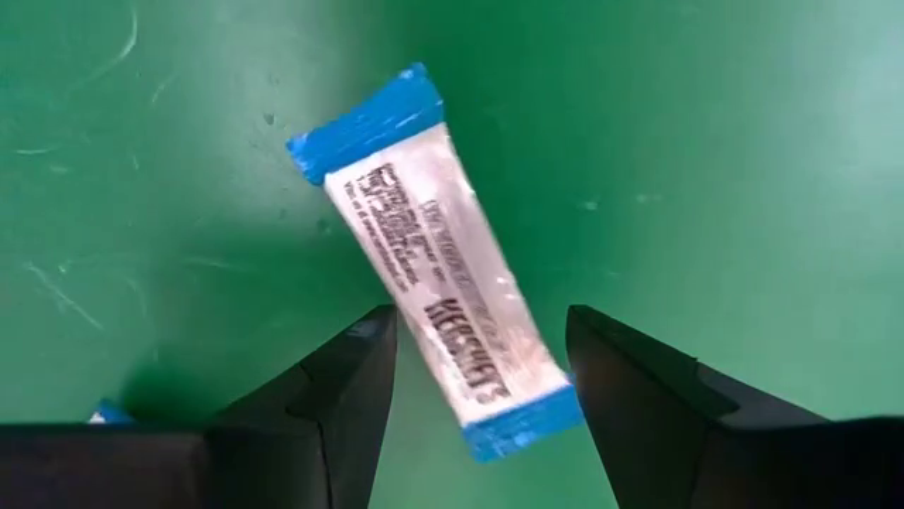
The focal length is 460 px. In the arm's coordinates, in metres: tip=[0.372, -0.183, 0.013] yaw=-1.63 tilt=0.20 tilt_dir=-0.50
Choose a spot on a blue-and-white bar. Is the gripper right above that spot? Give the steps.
Blue-and-white bar: pixel (439, 269)
Going straight down, the gripper lands at: (493, 328)
Gap right in the picture ≈ -0.012 m
Gap up in the picture ≈ 0.015 m
Picture right, in the arm's axes = (cos(yaw), sin(yaw)) = (cos(-1.63), sin(-1.63)) = (-0.059, -0.998)
Picture up, in the arm's axes = (-sin(yaw), cos(yaw)) = (0.998, -0.059)
Move = gap right * picture right + gap up * picture up = -0.012 * (-0.059, -0.998) + 0.015 * (0.998, -0.059) = (0.016, 0.011) m
New position = tip + move = (0.372, -0.183) + (0.016, 0.011) = (0.388, -0.172) m
Distance to move = sqrt(0.016^2 + 0.011^2) = 0.019 m
Lined up (within 0.02 m)? 0.019 < 0.02, so yes
